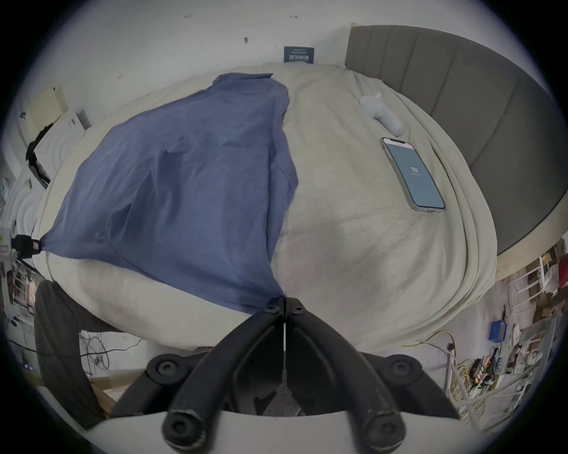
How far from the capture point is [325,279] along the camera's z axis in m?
0.133

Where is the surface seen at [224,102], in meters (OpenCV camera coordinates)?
(-0.131, -0.276, 0.294)

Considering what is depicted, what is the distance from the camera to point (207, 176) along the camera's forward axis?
0.183m

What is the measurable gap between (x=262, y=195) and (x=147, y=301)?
6.53 inches

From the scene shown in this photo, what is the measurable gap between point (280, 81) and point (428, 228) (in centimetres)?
49.0

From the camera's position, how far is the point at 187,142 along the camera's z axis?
0.223 metres

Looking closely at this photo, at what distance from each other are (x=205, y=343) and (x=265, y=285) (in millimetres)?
76

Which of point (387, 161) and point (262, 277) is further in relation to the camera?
point (387, 161)

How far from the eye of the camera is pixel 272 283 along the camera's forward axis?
0.131m

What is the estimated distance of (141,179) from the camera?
0.190 metres

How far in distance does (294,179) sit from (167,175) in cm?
16.5

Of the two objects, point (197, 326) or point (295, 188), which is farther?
point (295, 188)

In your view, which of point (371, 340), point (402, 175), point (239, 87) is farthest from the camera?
point (239, 87)

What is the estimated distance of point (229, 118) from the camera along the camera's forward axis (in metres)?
0.254

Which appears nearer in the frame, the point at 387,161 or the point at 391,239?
the point at 391,239

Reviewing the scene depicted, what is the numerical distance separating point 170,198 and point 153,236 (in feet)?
0.158

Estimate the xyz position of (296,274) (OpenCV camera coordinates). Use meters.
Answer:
(0.011, 0.040, 0.136)

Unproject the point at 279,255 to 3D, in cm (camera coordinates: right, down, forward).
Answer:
(-0.4, 2.4, 14.5)

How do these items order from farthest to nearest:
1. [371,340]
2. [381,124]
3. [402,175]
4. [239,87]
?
[239,87] → [381,124] → [402,175] → [371,340]

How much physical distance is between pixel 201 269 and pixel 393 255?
18.0cm

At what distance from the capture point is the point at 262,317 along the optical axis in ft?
0.266

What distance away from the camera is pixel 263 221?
15.4cm

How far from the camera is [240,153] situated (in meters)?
0.202
